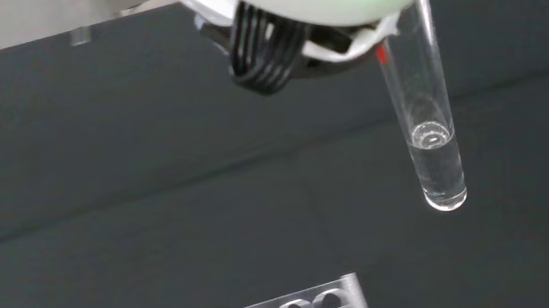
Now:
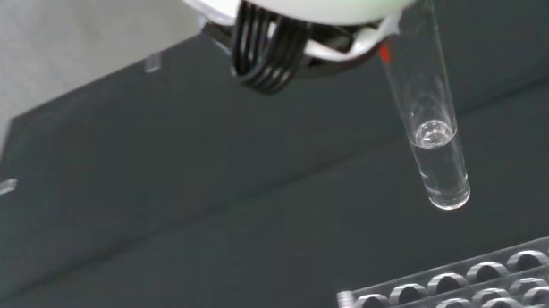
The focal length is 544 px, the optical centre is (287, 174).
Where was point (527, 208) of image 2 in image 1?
[199, 287]
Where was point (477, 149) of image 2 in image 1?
[173, 224]
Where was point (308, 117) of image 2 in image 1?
[22, 174]
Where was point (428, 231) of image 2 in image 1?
out of view
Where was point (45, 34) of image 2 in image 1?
out of view
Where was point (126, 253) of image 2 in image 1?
out of view
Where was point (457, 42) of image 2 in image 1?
[184, 114]
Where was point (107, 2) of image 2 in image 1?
out of view
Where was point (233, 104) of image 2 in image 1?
out of view
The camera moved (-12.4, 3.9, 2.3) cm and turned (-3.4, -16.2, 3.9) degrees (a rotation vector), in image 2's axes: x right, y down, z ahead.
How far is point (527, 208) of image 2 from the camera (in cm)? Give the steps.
Match in image 1: (199, 287)
Lens distortion: small
Corrected for the turn = (199, 287) rotated by (3.4, 16.2, -3.9) degrees = (361, 254)
Shift in x = 361 - 527 = -166 px
Pixels from centre = 361 - 287 = 74 px
Depth = (focal length · move right - pixels from centre · move ahead) / shift = (544 · (-12.4) - 74 · 2.3) / (-166) = (-6745.6 - 170.2) / (-166) = -6915.8 / (-166) = 41.7 cm
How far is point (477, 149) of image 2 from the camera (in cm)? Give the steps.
Match in image 1: (173, 224)
Lens distortion: small
Corrected for the turn = (173, 224) rotated by (3.4, 16.2, -3.9) degrees = (331, 193)
Shift in x = 331 - 477 = -146 px
Pixels from centre = 331 - 287 = 44 px
Depth = (focal length · move right - pixels from centre · move ahead) / shift = (544 · (-12.4) - 44 · 2.3) / (-146) = (-6745.6 - 101.2) / (-146) = -6846.8 / (-146) = 46.9 cm
